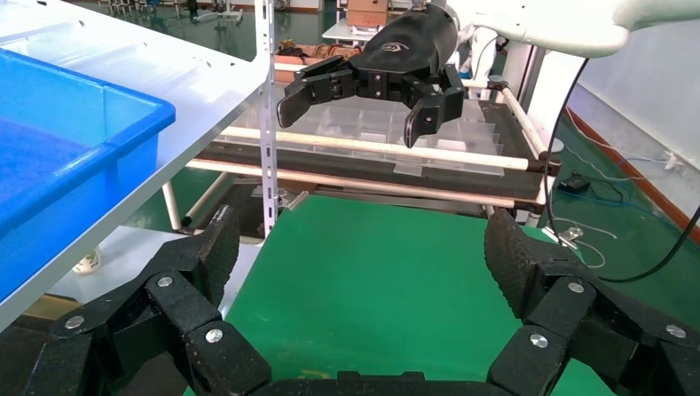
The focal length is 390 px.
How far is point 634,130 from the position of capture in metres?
2.701

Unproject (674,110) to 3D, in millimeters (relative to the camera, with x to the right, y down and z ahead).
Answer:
(2002, -539, 2395)

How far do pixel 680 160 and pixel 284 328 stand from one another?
108.94 inches

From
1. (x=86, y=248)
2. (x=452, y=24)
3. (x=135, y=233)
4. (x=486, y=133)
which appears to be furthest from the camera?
(x=486, y=133)

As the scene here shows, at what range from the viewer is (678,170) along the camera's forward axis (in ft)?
7.670

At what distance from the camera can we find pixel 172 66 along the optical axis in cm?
59.5

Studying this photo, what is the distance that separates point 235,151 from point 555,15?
0.805 metres

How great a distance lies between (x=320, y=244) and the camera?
0.710 meters

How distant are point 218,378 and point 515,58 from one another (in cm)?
206.9

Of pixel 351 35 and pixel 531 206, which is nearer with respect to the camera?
pixel 531 206

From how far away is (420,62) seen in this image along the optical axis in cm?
33.1

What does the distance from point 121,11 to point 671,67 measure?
531.9cm

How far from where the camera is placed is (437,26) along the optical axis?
0.381 meters

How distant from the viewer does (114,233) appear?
2.834ft

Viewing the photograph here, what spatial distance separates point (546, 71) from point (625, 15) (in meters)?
1.295

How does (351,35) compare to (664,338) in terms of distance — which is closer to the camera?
(664,338)

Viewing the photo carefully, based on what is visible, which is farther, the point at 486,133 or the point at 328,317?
the point at 486,133

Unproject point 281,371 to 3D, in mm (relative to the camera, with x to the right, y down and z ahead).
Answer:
(-88, 224, 494)

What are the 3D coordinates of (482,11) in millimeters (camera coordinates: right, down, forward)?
(176, -248, 516)

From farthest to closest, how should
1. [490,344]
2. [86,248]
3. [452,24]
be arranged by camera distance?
[490,344] → [452,24] → [86,248]

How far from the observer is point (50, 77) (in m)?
0.353

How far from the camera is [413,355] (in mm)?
530

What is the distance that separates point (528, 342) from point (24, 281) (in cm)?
29.2
